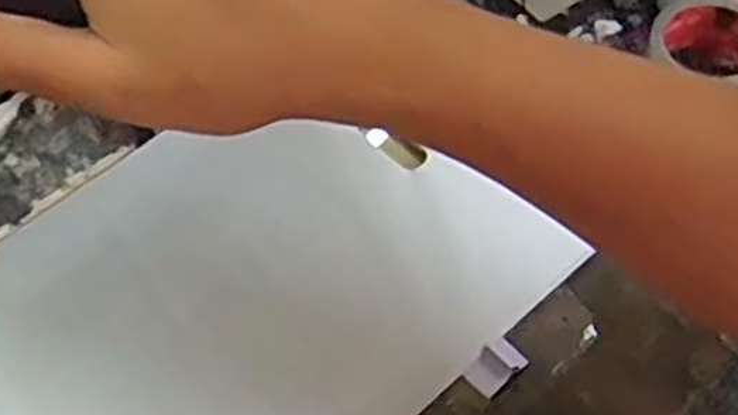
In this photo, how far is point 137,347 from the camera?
2.112 ft

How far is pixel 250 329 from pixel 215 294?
3.9 centimetres

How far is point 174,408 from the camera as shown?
2.032 ft

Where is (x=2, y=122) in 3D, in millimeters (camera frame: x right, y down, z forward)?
(-109, -25, 277)

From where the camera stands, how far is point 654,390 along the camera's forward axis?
0.586 metres

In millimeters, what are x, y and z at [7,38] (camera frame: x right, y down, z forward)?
(-100, -47, 261)

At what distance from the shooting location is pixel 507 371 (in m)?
0.604

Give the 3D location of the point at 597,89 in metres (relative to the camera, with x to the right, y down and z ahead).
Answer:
(0.078, -0.040, 0.296)

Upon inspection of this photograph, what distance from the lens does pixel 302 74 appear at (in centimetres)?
27.9

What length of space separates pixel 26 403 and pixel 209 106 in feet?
1.391

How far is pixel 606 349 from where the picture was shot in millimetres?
608

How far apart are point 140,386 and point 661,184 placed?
0.430 metres

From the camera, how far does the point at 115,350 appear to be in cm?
64.4

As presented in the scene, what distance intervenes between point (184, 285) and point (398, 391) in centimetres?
18.0

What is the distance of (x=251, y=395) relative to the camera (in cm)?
62.2

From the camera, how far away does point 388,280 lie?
2.109 feet
